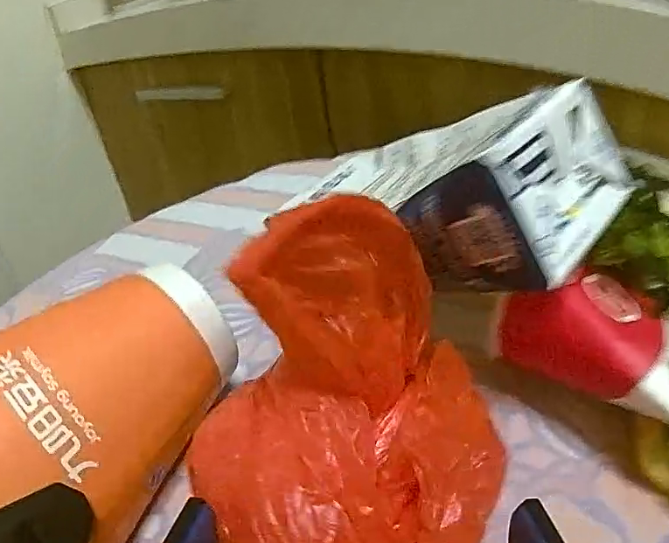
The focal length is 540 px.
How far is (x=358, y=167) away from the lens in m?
0.229

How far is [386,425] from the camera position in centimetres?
12.1

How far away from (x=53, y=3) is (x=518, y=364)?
0.684 m

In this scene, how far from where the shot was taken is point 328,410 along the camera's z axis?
12.1cm

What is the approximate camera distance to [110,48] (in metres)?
0.538

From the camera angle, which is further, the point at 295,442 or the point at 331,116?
the point at 331,116

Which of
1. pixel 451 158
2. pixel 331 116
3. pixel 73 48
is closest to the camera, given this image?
pixel 451 158

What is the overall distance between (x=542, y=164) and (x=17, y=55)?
2.158 ft

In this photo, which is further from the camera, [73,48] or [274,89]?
[73,48]

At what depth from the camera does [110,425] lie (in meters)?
0.139

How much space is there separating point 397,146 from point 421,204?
0.284 ft

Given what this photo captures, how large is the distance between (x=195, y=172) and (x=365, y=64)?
0.277 metres

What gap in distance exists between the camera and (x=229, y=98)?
0.488m

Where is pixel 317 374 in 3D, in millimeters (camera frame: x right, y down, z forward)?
(-4, 24, 123)

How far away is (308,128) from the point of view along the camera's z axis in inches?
17.86

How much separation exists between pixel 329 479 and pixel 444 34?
29.5cm

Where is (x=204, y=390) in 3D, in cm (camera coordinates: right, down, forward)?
(-4.2, 3.7, 16.7)

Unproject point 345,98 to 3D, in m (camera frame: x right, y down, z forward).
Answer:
(0.007, -0.138, 0.413)

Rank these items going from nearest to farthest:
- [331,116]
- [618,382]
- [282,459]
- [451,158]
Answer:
[282,459], [618,382], [451,158], [331,116]

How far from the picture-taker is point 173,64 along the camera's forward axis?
0.503 metres

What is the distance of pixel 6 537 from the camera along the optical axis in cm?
10.0

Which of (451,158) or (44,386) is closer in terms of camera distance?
(44,386)

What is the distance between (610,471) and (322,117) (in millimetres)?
361
